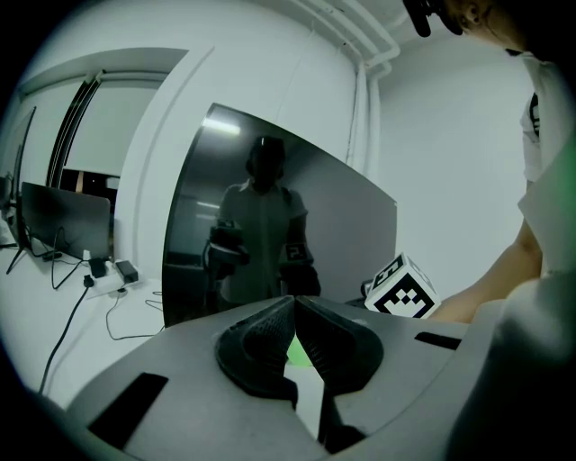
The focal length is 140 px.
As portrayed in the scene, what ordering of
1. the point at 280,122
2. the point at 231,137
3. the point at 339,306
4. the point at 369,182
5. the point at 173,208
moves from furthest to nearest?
the point at 280,122, the point at 369,182, the point at 231,137, the point at 173,208, the point at 339,306

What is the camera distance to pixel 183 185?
0.478 ft

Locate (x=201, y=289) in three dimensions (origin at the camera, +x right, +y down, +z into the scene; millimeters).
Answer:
(-122, 81, 155)

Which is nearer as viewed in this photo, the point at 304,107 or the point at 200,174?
the point at 200,174

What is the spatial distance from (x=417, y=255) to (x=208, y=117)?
1.082 metres

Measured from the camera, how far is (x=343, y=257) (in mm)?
284

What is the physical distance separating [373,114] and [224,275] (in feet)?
4.830

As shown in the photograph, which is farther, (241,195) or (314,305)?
(241,195)

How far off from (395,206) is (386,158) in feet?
2.330

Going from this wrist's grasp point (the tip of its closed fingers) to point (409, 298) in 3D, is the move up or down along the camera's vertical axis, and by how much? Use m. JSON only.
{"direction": "down", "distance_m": 0.021}

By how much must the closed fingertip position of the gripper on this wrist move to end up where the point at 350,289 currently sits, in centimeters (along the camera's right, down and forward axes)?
(13.6, 9.2, 19.0)

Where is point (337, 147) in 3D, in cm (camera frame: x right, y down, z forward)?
(30.2, -53.7, 77.8)

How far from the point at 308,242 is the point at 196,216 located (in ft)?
0.584

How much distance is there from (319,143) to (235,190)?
0.731 meters

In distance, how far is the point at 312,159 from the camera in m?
0.245

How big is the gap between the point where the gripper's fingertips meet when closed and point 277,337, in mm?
41

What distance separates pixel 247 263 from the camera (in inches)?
7.37

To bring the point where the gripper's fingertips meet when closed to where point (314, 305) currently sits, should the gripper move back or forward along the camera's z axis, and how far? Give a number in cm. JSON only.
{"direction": "back", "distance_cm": 2.3}

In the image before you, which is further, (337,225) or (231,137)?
(337,225)

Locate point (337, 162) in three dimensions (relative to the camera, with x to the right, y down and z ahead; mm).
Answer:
(103, -152, 279)

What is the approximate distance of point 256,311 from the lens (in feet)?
0.254

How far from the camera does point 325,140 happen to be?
724 mm

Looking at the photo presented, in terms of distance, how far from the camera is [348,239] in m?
0.292

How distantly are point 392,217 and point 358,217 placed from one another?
0.736ft

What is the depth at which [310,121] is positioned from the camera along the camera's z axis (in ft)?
2.140

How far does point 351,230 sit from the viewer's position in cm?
29.8

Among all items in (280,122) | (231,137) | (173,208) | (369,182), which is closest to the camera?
(173,208)
